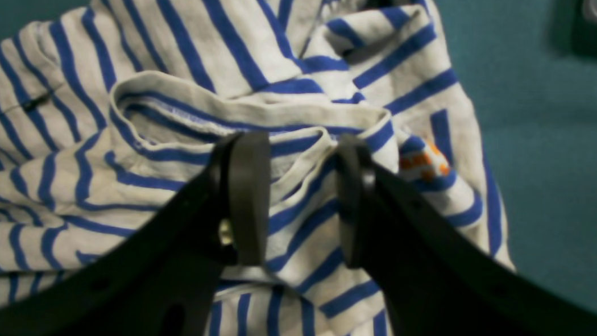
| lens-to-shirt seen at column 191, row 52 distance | 12.3 cm. |
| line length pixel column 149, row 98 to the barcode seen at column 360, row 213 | No barcode visible. |
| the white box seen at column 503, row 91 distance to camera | Can't see any white box. |
